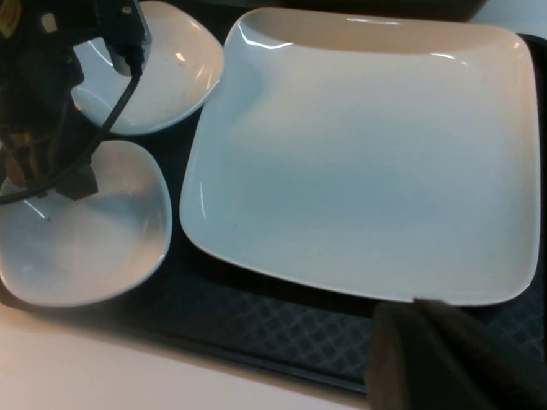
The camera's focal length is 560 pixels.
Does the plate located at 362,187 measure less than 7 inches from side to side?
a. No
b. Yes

a. No

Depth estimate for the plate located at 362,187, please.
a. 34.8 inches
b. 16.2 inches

b. 16.2 inches

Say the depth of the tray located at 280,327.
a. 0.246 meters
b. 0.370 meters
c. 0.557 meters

b. 0.370 meters

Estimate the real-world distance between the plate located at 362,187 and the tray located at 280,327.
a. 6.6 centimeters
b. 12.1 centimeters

b. 12.1 centimeters

